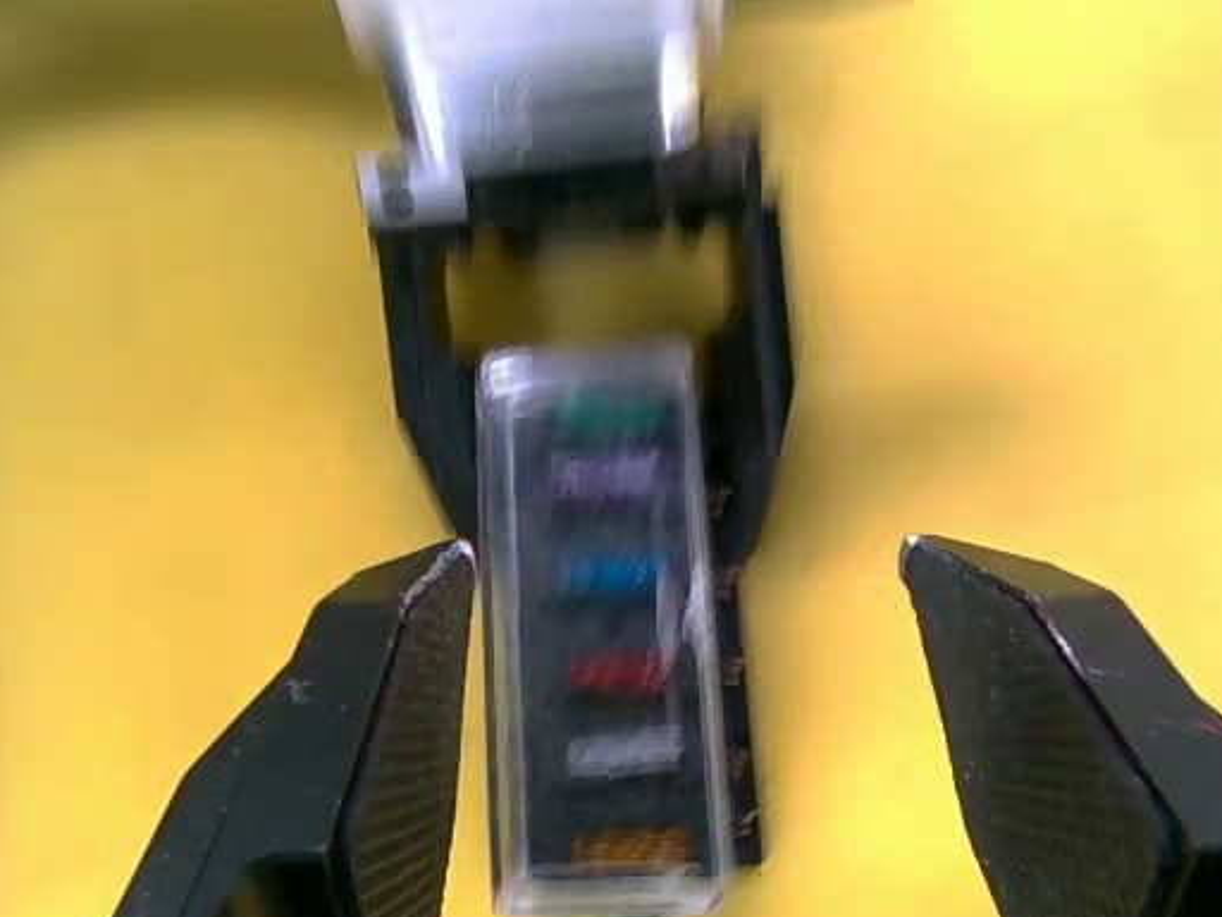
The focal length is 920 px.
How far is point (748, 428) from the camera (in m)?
0.180
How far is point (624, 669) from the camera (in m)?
0.153
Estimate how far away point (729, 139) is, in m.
0.174
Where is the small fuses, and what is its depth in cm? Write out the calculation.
Pixel: (614, 614)
Edges: (590, 344), (615, 915)
Apparent size = sqrt((615 - 590)^2 + (915 - 344)^2) = 572 px
Real size ≈ 9.6 cm
Depth = focal length * real size / apparent size = 920 * 9.6 / 572 = 15.4 cm
